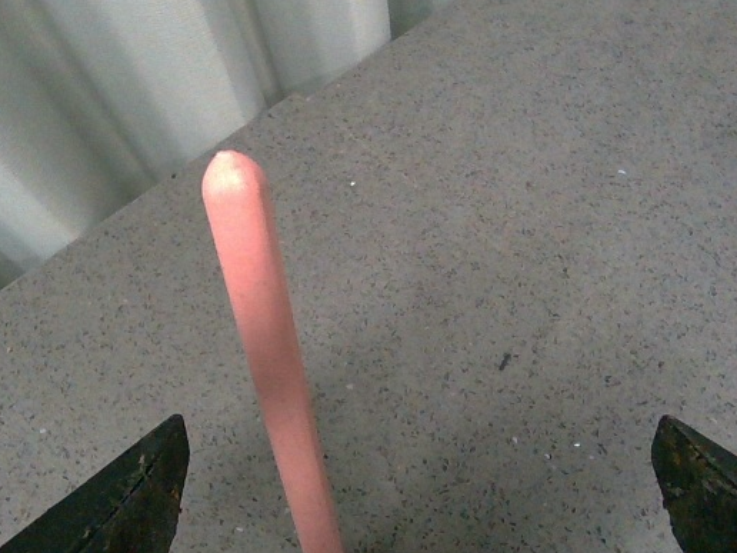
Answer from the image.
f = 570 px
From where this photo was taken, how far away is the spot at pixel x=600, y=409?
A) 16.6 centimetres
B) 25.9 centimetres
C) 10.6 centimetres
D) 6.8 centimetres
B) 25.9 centimetres

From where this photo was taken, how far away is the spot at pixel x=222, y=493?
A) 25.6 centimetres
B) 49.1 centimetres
A) 25.6 centimetres

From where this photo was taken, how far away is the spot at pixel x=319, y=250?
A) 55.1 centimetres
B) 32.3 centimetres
B) 32.3 centimetres

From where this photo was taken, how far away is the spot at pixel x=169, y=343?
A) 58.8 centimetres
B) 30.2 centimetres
B) 30.2 centimetres

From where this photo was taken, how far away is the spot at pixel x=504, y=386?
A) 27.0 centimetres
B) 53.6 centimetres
A) 27.0 centimetres

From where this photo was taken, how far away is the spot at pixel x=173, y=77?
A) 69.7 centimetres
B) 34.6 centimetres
B) 34.6 centimetres

